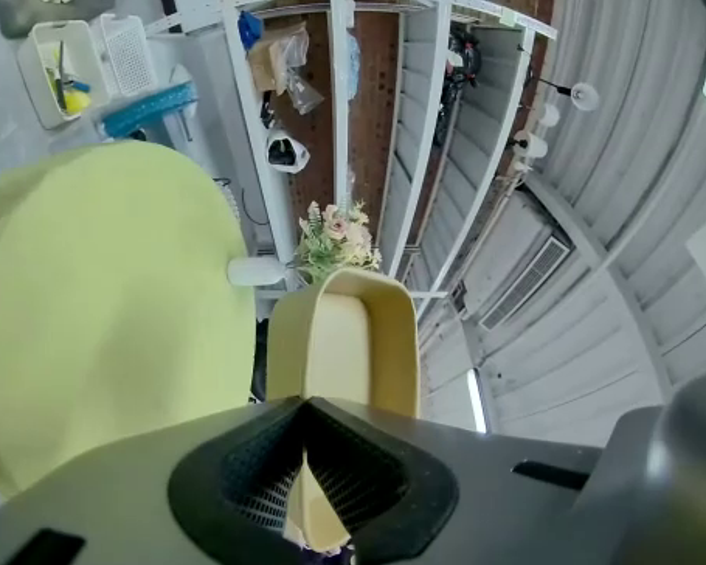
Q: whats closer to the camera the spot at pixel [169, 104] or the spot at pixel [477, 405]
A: the spot at pixel [169, 104]
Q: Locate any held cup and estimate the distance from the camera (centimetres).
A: can't see any held cup
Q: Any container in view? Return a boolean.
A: true
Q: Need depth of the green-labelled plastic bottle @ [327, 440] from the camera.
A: no green-labelled plastic bottle in this image
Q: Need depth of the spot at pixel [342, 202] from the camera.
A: 146.8 centimeters
